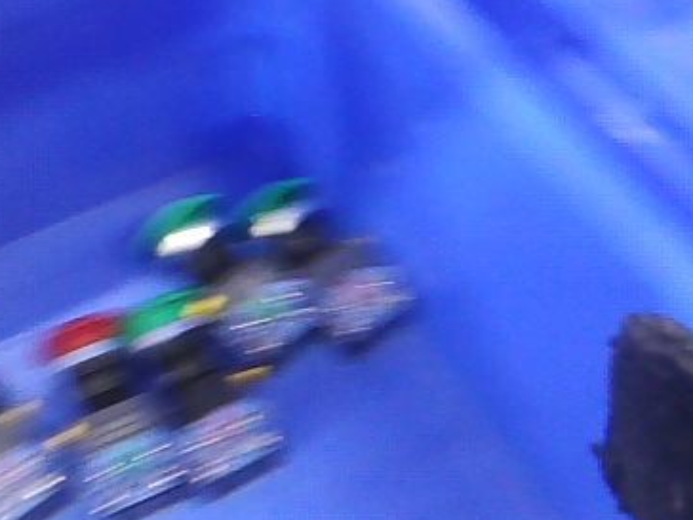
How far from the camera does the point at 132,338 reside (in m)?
0.366

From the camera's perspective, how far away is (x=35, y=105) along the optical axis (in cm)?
34.9

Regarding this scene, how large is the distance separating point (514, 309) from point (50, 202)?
0.663 feet

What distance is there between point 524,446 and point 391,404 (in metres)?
0.054

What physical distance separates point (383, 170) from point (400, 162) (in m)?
0.016

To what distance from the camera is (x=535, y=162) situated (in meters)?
0.289

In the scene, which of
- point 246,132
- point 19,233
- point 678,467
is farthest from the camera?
point 246,132

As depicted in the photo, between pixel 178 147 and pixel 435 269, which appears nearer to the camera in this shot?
pixel 435 269

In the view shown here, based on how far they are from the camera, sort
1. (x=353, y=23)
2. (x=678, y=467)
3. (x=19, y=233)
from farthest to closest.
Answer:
(x=19, y=233) > (x=353, y=23) > (x=678, y=467)

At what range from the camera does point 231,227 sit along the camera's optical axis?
394mm

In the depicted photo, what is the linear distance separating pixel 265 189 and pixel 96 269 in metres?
0.083

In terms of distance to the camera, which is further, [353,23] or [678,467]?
[353,23]

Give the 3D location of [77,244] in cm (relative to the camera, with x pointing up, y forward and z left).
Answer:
(0.7, 41.2, 12.0)

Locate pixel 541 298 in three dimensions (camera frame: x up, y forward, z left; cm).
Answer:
(-1.2, 32.1, -6.4)

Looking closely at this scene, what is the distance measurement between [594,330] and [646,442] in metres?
0.199

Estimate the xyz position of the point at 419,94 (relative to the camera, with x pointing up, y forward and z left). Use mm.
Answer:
(58, 327, -26)

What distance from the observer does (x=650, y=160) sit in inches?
12.58

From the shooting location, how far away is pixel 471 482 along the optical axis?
14.92 inches

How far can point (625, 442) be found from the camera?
11.5cm

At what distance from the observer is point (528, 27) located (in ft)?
1.118

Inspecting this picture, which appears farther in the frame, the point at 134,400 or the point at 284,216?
the point at 284,216

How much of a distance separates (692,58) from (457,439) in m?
0.268

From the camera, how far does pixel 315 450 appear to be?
0.379 metres
